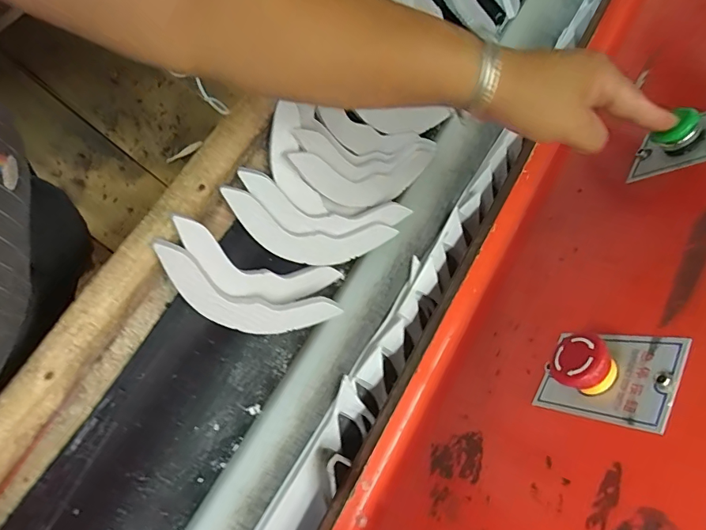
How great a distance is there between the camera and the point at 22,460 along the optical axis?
373mm

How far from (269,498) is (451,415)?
0.202 metres

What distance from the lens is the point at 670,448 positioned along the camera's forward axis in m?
0.232

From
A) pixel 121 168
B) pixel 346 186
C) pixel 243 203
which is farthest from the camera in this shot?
pixel 121 168

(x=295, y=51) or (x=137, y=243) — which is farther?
(x=137, y=243)

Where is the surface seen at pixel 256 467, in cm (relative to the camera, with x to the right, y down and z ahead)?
(-9.5, 19.9, 43.8)

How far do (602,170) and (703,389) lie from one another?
0.255 m

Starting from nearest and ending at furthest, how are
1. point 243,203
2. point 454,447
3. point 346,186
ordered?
point 454,447 < point 243,203 < point 346,186

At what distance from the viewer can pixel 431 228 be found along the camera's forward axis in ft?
1.808

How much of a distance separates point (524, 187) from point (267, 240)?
0.965ft

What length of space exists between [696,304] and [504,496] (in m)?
0.170

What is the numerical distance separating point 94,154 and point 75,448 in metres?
1.046

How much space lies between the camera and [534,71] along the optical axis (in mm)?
290

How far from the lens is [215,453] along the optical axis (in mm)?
453

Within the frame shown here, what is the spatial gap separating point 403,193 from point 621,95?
0.841ft

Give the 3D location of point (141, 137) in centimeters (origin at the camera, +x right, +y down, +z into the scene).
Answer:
(-59.4, -35.9, 125.1)

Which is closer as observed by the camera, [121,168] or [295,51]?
[295,51]

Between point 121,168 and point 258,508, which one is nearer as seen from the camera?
point 258,508

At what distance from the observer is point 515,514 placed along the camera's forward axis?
0.282 metres

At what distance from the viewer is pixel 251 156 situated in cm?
48.1

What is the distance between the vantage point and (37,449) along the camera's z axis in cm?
38.0

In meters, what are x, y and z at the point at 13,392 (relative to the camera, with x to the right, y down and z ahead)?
(-0.267, 0.100, 0.349)

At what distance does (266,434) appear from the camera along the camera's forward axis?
1.469 feet
